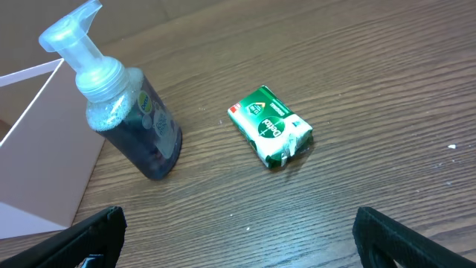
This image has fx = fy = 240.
In a left-right mirrored copy of this photo, which side shows the bottle at (128, 114), right or left?
=> right
With the camera's leftward direction counted as positive, is the sideways correction the gripper needs to line up with the bottle at (128, 114) negative or positive?
=> positive
